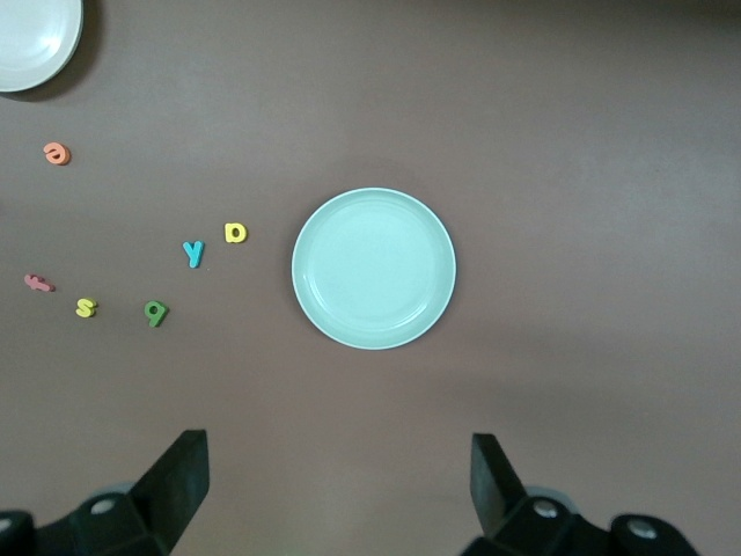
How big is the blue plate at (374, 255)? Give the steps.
Physical size ≈ 19.8 cm
Opposite edges: (292, 268), (455, 268)
Apparent size = 455 - 292 = 163 px
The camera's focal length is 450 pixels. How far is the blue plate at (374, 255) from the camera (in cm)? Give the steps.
Distance from the camera = focal length * physical size / apparent size = 450 * 19.8 / 163 = 54.7 cm
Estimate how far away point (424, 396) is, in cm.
59.5
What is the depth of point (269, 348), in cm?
59.0
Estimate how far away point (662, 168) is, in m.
0.54
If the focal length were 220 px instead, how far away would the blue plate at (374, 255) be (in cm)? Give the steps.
Distance from the camera = focal length * physical size / apparent size = 220 * 19.8 / 163 = 26.7 cm
